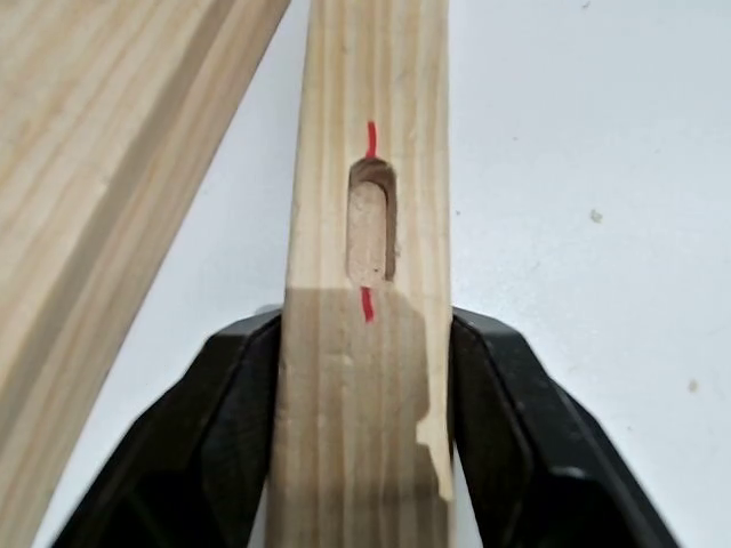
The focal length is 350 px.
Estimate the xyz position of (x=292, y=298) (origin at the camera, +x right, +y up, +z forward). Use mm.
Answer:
(-17, -1, 82)

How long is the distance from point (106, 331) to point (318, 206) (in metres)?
0.067

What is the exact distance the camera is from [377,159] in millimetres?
92

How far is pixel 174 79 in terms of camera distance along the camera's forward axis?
8.7 centimetres

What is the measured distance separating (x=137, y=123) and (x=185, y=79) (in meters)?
0.018

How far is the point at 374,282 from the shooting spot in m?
0.091

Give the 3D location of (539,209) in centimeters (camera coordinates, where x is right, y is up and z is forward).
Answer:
(5.3, 2.6, 10.5)

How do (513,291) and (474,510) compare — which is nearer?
(474,510)

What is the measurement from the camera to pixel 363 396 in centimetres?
7.7

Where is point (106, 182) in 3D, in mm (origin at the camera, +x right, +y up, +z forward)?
(-58, 25, 79)

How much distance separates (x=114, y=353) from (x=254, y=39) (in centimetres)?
10.5

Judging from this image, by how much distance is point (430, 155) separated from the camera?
0.092 metres

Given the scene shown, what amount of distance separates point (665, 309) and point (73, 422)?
0.543ft

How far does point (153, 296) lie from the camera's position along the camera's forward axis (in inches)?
4.00

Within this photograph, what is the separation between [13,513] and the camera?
8.2 cm

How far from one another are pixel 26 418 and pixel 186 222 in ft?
0.204

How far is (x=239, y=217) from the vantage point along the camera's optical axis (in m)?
0.104

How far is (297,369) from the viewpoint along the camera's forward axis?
78mm

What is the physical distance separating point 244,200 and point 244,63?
45 mm

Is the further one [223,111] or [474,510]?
[223,111]
